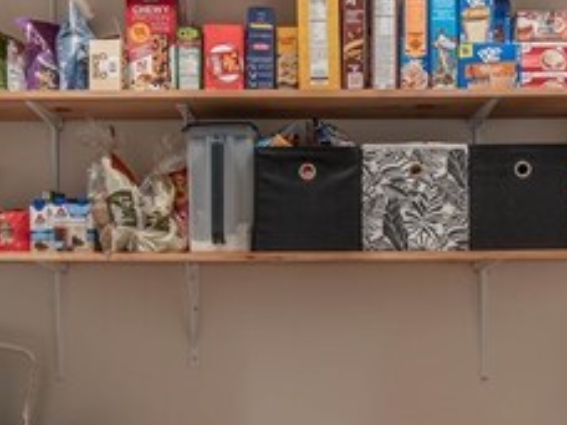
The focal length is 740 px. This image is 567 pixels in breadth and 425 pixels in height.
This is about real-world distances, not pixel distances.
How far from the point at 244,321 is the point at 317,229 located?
0.44 m

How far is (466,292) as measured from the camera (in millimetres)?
2112

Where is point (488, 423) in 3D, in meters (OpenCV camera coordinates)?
(0.59, 0.61, 2.09)

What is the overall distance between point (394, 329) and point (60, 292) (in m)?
0.96

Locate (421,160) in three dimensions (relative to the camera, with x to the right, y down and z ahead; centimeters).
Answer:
(34, -12, 185)

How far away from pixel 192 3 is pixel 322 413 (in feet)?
4.00

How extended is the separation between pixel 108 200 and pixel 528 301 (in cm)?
120

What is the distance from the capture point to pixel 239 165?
187cm

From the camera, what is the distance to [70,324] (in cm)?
210

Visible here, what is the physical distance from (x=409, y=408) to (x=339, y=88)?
0.93m

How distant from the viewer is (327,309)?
211cm

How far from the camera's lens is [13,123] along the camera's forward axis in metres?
2.14

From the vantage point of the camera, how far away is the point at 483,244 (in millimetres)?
1828

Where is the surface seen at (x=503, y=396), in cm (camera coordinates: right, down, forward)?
(63, 53, 209)

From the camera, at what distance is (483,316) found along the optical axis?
6.88 ft

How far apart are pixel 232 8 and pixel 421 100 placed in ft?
2.09

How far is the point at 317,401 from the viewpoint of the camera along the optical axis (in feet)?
6.86

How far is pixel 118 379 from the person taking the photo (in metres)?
2.09
